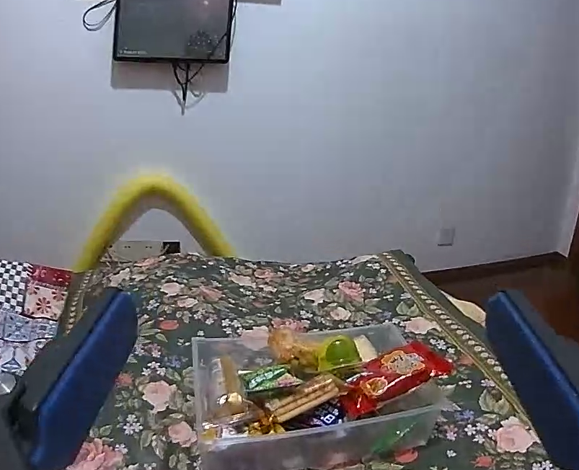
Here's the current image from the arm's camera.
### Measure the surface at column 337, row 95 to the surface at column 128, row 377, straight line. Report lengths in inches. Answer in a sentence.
The direct distance between the surface at column 337, row 95 and the surface at column 128, row 377 works out to 52.6 inches.

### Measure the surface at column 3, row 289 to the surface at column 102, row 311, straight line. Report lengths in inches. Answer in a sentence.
The direct distance between the surface at column 3, row 289 and the surface at column 102, row 311 works out to 39.2 inches.

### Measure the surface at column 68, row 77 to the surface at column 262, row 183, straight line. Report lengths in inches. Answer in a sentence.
The direct distance between the surface at column 68, row 77 and the surface at column 262, row 183 works out to 32.3 inches.

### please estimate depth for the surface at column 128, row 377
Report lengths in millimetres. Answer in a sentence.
The surface at column 128, row 377 is at a depth of 520 millimetres.

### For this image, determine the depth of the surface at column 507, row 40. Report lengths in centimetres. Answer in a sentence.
The surface at column 507, row 40 sits 167.0 centimetres from the camera.

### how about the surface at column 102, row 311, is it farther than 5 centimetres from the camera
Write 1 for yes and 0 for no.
1

